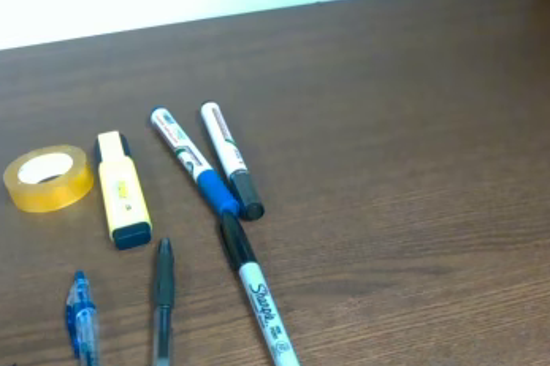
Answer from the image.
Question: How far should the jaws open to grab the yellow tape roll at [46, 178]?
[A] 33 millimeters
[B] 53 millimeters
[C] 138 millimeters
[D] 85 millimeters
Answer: B

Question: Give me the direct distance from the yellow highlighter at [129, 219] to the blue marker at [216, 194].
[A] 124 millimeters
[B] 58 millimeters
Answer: B

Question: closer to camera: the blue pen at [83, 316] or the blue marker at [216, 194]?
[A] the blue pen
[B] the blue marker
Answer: A

